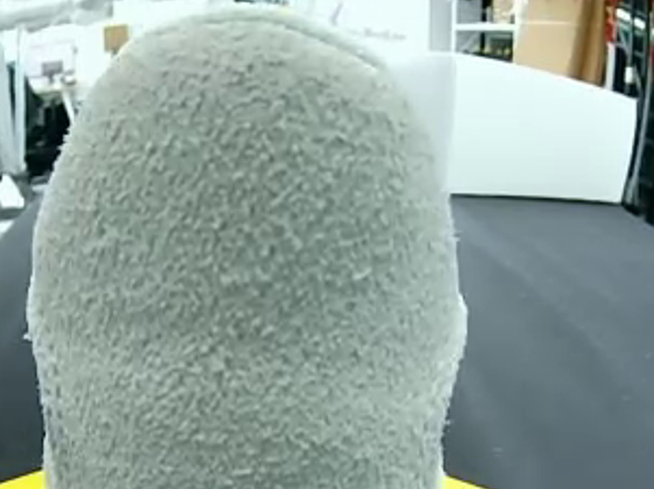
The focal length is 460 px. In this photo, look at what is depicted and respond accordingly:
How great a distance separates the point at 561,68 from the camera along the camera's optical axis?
2.86m

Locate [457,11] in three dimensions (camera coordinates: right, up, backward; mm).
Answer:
(1539, 2613, -4563)

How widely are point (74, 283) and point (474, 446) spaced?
14.8cm

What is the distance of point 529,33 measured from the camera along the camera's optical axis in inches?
125.10

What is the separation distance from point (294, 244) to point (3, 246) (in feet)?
1.07

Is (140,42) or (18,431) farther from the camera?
(18,431)

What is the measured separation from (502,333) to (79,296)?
8.45 inches

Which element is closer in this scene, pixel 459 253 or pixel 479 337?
pixel 479 337

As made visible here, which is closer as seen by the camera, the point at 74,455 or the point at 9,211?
the point at 74,455

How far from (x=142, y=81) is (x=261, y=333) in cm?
3.6

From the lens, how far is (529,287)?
0.28 metres

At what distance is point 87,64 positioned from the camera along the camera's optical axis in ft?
11.86

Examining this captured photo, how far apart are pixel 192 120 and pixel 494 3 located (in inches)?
206.68

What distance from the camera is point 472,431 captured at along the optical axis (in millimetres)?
158

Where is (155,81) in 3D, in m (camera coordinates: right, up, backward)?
(-0.021, 0.022, -0.054)

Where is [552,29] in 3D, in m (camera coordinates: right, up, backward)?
(1.747, 1.645, -2.900)

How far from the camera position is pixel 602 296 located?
10.92 inches

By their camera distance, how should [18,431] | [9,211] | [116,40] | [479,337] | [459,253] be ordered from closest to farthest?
1. [18,431]
2. [479,337]
3. [459,253]
4. [9,211]
5. [116,40]

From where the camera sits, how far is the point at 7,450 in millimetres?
121

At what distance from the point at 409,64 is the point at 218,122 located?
0.48 meters

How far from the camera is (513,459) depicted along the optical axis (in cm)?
14.5

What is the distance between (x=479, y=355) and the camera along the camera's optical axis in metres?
0.20

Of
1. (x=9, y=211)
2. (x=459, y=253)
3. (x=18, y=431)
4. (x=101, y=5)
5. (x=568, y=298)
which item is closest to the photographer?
(x=18, y=431)
